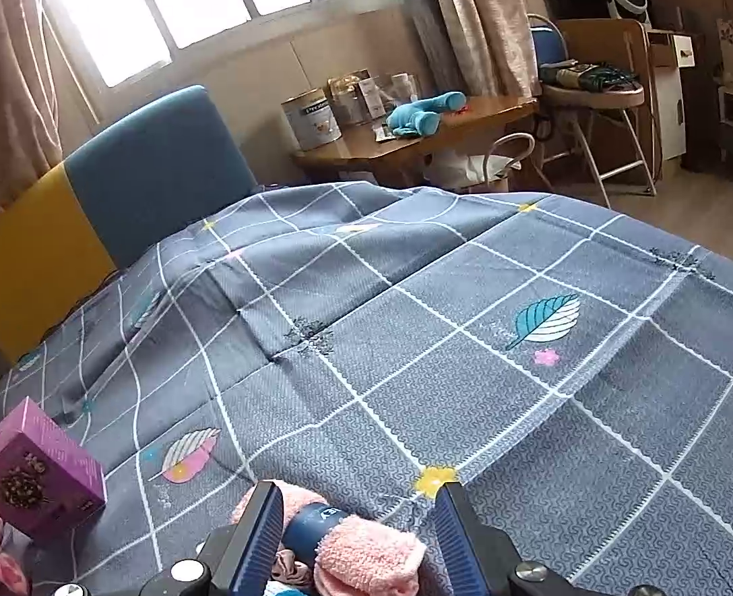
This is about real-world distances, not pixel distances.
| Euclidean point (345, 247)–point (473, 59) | 1126 mm |
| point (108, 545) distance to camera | 258 mm |
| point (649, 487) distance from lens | 177 mm |
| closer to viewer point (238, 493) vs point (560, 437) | point (560, 437) |
